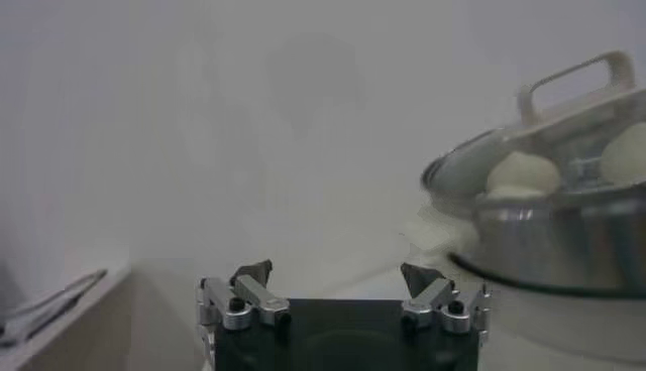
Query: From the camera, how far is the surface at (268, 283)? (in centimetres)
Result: That's 62.7 cm.
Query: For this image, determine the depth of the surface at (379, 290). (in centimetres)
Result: About 57.7 cm from the camera.
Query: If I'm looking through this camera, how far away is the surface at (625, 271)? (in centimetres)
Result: About 18.9 cm.
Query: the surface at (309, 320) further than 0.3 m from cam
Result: no
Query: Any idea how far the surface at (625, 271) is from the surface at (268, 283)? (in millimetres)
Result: Straight line: 536 mm.
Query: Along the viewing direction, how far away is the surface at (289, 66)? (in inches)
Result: The camera is 22.0 in from the surface at (289, 66).
